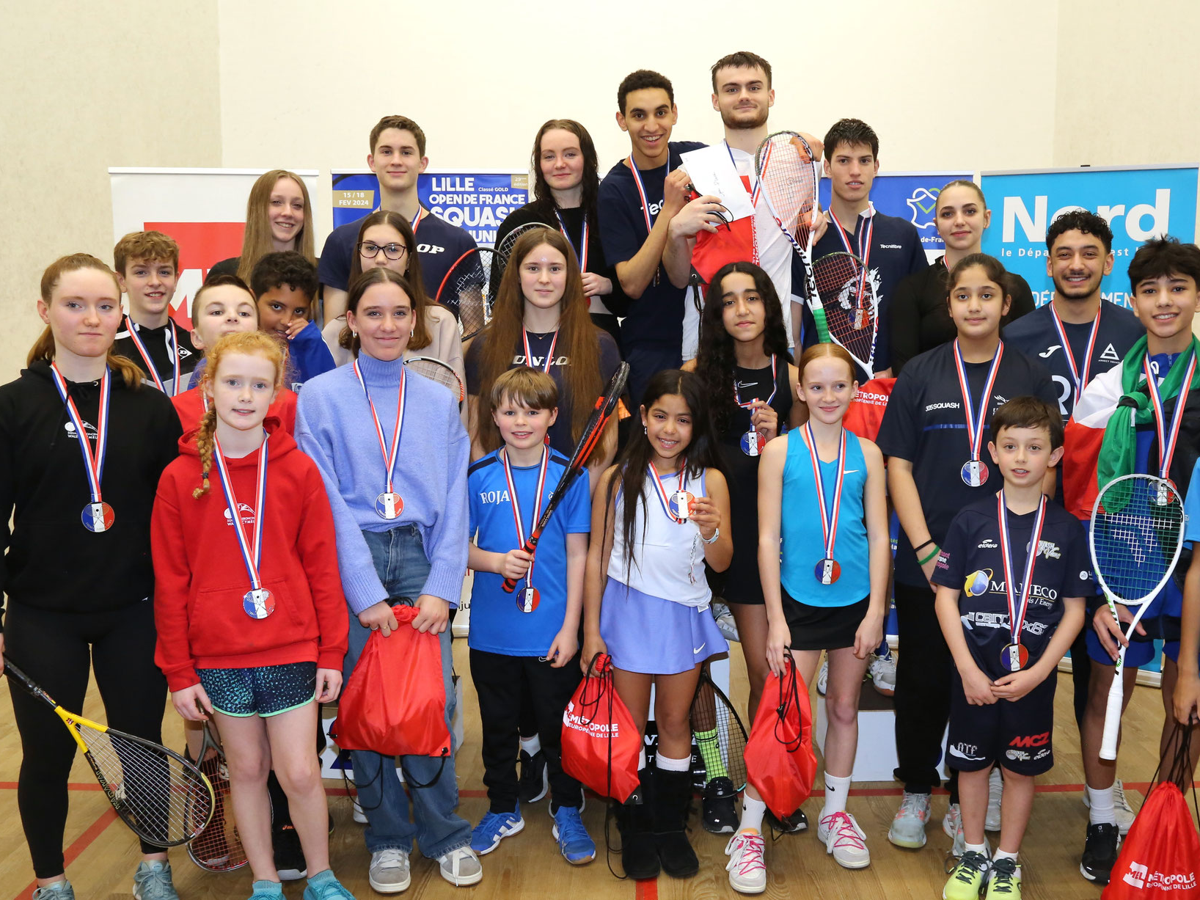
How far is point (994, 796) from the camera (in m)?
3.547
